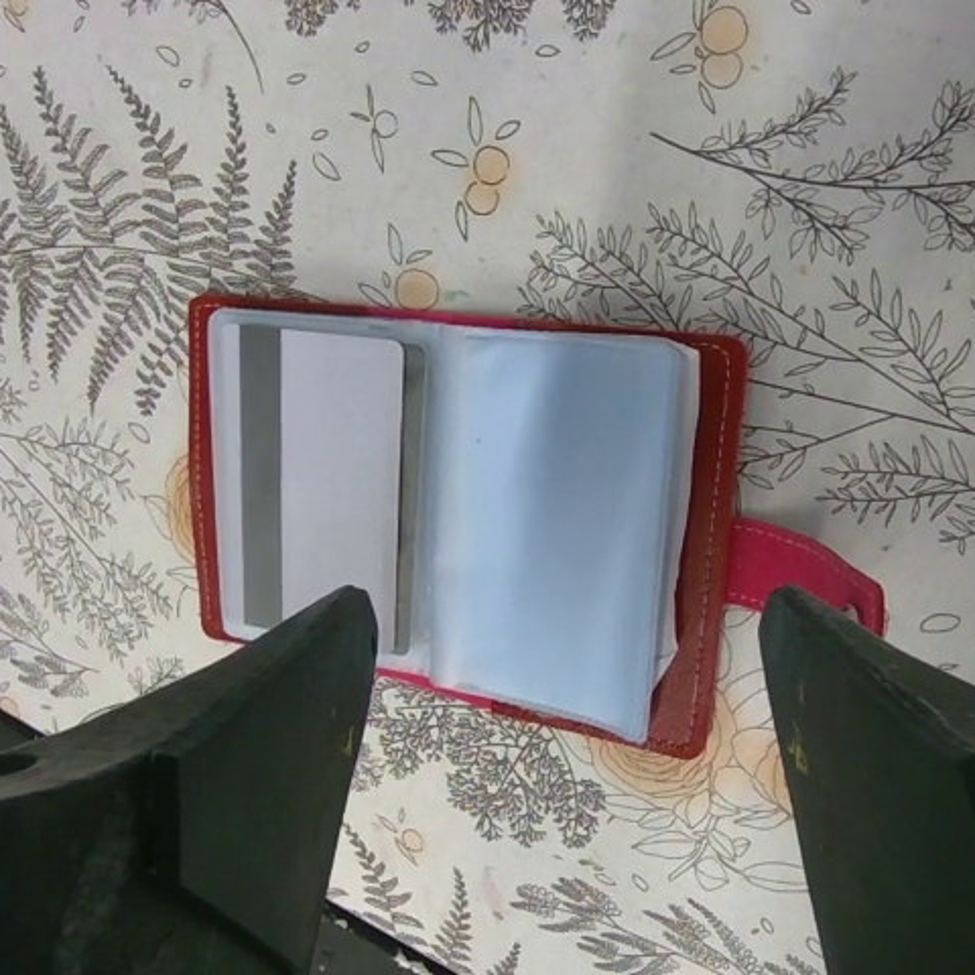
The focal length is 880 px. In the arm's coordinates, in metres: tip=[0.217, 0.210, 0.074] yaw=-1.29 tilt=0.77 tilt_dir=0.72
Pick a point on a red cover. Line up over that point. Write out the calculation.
Red cover: pixel (679, 726)
Spot straight below the gripper: (664, 531)
Error right in the image ~ 0.002 m
Error up in the image ~ -0.051 m
Image right, in the arm's axes = (cos(yaw), sin(yaw)) = (cos(-1.29), sin(-1.29)) = (0.277, -0.961)
Image up, in the arm's axes = (-sin(yaw), cos(yaw)) = (0.961, 0.277)
Move = error right * image right + error up * image up = 0.002 * (0.277, -0.961) + (-0.051) * (0.961, 0.277) = (-0.048, -0.016) m
New position = tip + move = (0.217, 0.210) + (-0.048, -0.016) = (0.169, 0.194) m
Length of the move = sqrt((-0.048)**2 + (-0.016)**2) = 0.051 m
Lined up before the move (within 0.02 m)? 0.051 >= 0.02, so no
